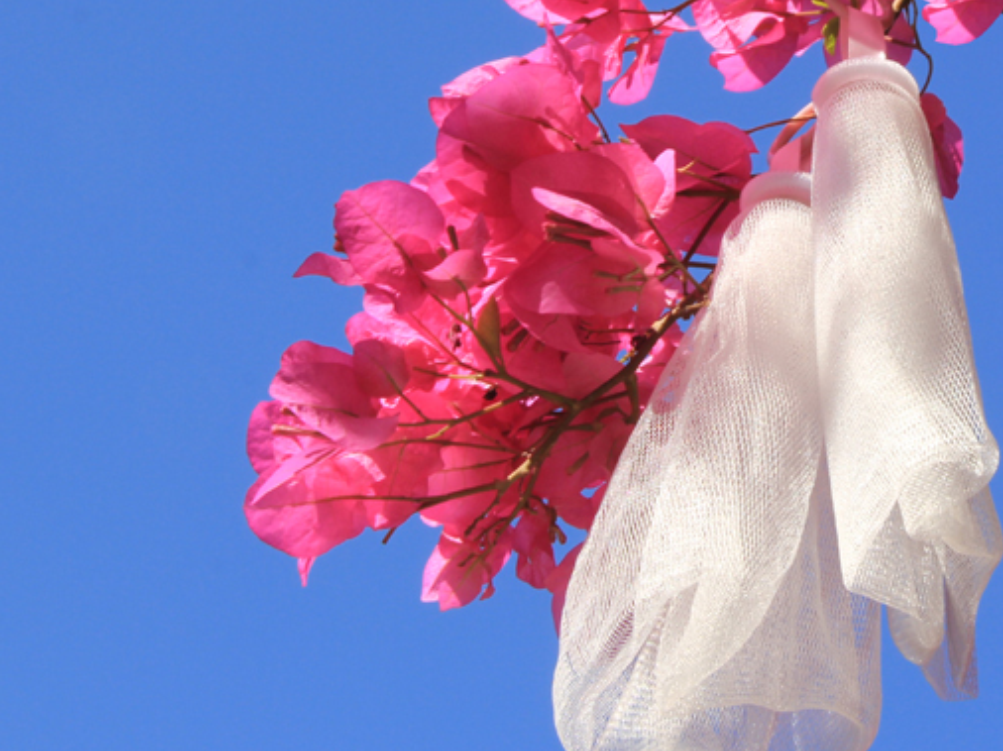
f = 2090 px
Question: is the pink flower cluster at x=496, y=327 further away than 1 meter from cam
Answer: No

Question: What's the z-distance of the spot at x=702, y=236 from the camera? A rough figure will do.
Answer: ~0.58 meters

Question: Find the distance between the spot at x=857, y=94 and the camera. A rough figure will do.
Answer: ~0.52 meters

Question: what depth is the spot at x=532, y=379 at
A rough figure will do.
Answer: ~0.56 meters

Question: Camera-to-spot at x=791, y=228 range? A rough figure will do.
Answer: ~0.52 meters

